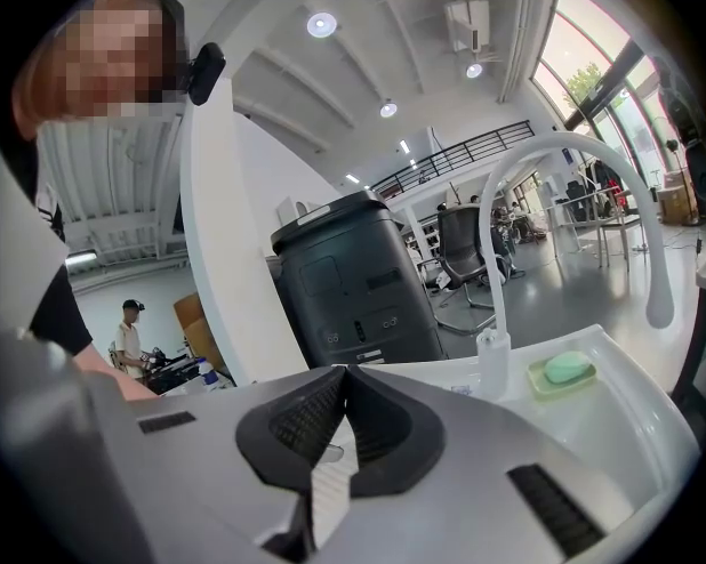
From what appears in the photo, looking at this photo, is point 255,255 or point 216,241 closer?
point 216,241

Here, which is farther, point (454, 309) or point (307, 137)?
point (307, 137)

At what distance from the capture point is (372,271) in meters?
0.616

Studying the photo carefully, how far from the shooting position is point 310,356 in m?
0.725

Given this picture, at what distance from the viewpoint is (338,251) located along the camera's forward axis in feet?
2.061

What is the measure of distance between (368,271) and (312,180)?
284.7 cm

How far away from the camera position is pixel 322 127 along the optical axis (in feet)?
13.941

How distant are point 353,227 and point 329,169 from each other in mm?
6555

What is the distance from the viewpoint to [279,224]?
193.5cm

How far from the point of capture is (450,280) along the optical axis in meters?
1.252

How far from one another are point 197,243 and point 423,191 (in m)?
5.640

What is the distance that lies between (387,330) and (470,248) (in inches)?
46.88

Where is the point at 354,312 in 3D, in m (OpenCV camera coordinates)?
(0.006, 0.113, 0.636)

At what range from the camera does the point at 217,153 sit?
525 millimetres

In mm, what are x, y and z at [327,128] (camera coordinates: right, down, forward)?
(-796, -4837, 4332)

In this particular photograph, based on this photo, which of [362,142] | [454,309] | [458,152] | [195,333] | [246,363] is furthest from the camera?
[362,142]

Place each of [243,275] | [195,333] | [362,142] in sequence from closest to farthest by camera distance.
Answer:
[243,275] < [195,333] < [362,142]

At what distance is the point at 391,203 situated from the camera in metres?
5.207

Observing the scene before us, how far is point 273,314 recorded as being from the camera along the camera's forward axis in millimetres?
612

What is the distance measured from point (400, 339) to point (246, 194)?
2.858 ft

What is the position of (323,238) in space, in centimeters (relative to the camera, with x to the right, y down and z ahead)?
(-10.9, -16.6, 63.2)

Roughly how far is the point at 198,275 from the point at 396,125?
20.882ft

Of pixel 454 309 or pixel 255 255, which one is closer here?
pixel 255 255
